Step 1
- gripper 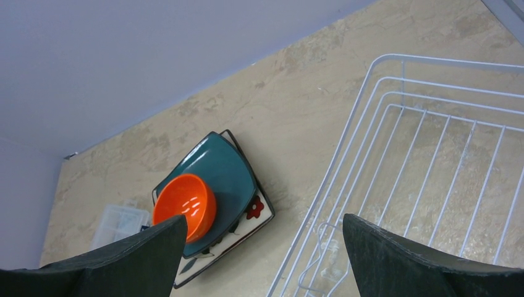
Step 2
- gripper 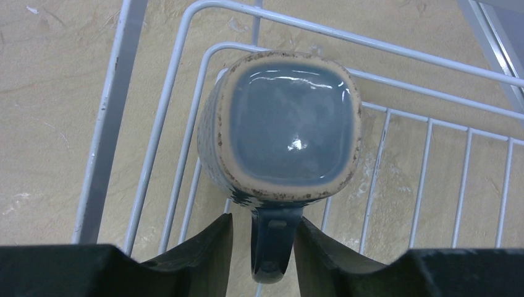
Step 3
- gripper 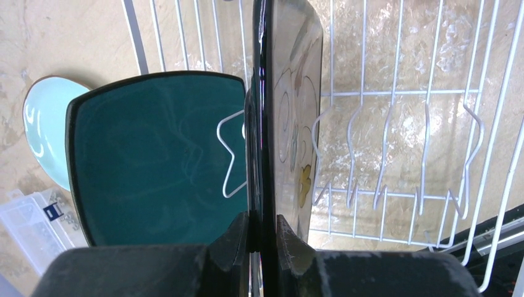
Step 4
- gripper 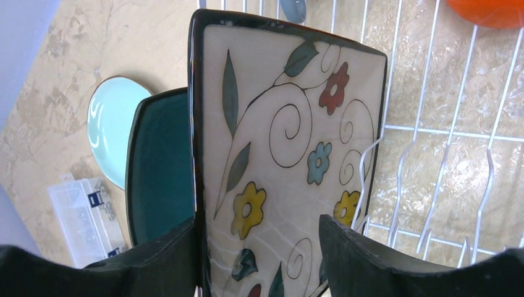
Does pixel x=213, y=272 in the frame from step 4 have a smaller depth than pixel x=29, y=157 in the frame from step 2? Yes.
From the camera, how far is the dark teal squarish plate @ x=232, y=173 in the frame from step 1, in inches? Roughly 18.1 inches.
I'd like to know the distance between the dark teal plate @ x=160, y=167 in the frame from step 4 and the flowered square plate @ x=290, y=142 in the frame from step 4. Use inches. Roughly 4.2 inches.
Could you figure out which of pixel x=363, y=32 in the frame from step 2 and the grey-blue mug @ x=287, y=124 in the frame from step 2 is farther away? Pixel x=363, y=32 in the frame from step 2.
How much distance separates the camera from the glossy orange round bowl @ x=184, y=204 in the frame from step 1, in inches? Roughly 17.7 inches.
